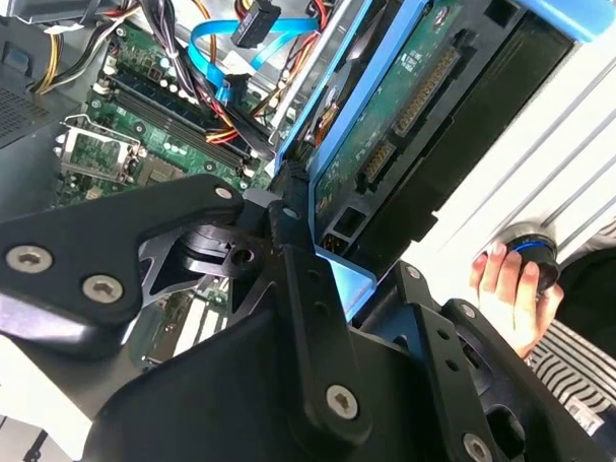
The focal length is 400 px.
Q1. In this picture, how far from the camera is pixel (311, 165)?
A1. 159 millimeters, roughly.

Q2. Pixel (472, 38) or pixel (339, 14): which one is nearer the camera?
A2. Pretty sure it's pixel (472, 38).

Q3. From this vantage point, how far off is pixel (149, 332)?
A3. Looks like 422 millimeters.

Q4. Going by depth from the camera, is pixel (458, 149) the nearer one relative to pixel (79, 180)? (yes/no)
A4. Yes.

Q5. How far into the scene is pixel (284, 410), counting from the camera?
A5. Roughly 65 millimeters from the viewpoint.

Q6. What's the as-the-crow-flies distance from pixel (311, 165) to pixel (472, 38)?
A6. roughly 77 millimeters

Q7. Based on this photo, what's the distance between pixel (284, 410) and pixel (149, 332)?
A7. It's about 401 millimeters.

